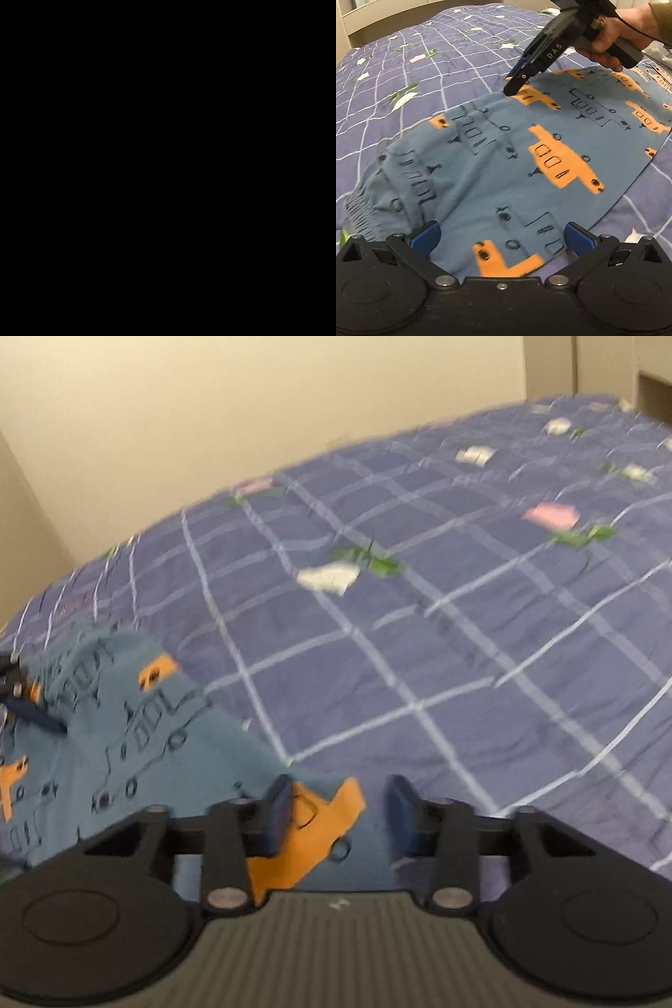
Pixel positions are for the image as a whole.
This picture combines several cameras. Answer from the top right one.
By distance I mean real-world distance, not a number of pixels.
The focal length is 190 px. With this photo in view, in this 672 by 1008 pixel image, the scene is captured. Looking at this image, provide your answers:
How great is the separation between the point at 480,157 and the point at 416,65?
13.16 inches

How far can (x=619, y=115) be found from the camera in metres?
0.228

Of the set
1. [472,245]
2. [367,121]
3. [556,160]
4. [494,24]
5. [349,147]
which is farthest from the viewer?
[494,24]

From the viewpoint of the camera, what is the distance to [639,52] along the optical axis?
0.624ft

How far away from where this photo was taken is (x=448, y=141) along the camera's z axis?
0.606 ft

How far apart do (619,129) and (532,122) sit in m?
0.116

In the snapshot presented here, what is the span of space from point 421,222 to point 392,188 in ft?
0.124

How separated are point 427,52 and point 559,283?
54.1 cm

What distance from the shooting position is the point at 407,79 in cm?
31.9

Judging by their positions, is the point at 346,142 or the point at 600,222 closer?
the point at 600,222

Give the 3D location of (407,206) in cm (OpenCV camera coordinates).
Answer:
(-7.7, 3.0, 13.9)

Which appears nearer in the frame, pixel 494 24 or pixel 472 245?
pixel 472 245

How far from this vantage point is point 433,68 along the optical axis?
1.107 ft

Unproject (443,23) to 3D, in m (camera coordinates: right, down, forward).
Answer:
(-0.282, -0.691, 0.695)

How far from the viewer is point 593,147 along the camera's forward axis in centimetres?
19.6

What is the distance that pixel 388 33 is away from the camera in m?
1.170

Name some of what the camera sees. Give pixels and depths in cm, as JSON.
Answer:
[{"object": "pants", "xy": [526, 165], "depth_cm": 18.1}]

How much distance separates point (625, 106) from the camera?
0.784 feet
